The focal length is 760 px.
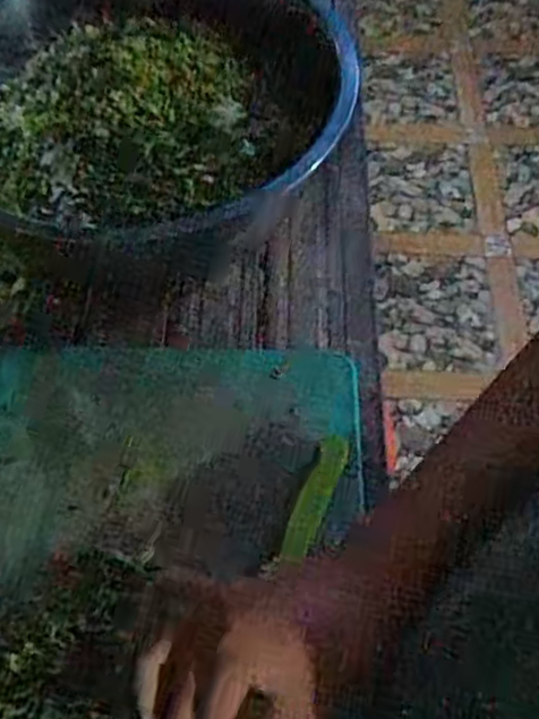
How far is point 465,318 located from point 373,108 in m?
0.708

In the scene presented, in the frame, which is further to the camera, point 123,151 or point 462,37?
point 462,37

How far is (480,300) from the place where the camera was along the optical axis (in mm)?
1762

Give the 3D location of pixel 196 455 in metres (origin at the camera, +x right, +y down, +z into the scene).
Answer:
(-0.056, 0.071, 0.583)

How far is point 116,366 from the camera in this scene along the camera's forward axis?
62.6 cm

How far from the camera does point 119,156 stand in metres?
0.639

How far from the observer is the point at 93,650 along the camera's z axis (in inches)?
19.00

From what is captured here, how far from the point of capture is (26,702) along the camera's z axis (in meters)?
0.474

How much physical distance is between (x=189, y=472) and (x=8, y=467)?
0.462ft

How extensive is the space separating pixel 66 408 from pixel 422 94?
1773mm

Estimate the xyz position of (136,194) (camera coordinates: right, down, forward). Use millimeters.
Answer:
(-115, -144, 638)

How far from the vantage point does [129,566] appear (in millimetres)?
529

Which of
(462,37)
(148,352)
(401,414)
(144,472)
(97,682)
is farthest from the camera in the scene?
(462,37)

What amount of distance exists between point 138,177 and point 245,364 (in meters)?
0.186

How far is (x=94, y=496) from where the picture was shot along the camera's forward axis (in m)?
0.568

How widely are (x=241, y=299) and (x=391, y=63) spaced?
1.731 metres

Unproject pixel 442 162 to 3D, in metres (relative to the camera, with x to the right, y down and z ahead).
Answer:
(0.458, -0.529, 1.987)

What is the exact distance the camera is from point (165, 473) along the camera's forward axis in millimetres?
574

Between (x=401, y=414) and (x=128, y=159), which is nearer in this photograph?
(x=128, y=159)

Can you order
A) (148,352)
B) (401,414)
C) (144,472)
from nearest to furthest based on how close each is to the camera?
(144,472), (148,352), (401,414)

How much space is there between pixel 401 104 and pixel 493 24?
541 millimetres

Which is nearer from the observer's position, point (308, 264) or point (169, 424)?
point (169, 424)

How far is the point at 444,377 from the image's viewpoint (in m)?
1.659
